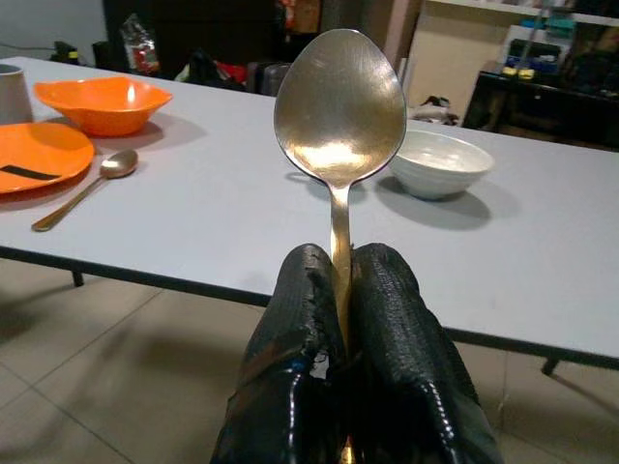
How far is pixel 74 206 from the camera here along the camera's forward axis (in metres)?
0.42

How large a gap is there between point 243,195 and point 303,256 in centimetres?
40.4

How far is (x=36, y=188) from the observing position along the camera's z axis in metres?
0.44

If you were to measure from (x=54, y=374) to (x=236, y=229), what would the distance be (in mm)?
880

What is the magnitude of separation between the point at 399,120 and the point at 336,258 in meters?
0.06

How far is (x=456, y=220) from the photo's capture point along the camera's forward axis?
49.2cm

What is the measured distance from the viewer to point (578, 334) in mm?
340

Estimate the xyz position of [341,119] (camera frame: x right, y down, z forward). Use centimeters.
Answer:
(1.1, -3.5, 12.7)

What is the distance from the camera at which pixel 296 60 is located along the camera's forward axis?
13.2 cm

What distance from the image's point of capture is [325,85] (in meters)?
0.13

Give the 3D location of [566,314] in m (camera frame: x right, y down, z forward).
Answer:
(0.240, 0.079, 0.362)

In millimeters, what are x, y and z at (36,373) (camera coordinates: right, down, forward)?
(-679, 363, 990)

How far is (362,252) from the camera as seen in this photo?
3.81 inches

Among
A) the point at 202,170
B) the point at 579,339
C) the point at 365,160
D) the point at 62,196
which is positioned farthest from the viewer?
the point at 202,170

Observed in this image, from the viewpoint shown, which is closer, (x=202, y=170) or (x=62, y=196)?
(x=62, y=196)

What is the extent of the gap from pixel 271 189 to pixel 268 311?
435 millimetres

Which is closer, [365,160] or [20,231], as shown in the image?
[365,160]

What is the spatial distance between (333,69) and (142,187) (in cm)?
40.0

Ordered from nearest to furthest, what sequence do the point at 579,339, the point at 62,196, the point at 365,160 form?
the point at 365,160 < the point at 579,339 < the point at 62,196

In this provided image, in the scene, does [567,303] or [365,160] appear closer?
[365,160]

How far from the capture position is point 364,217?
0.47 meters

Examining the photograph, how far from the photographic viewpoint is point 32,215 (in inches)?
15.63

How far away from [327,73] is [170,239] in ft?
0.99
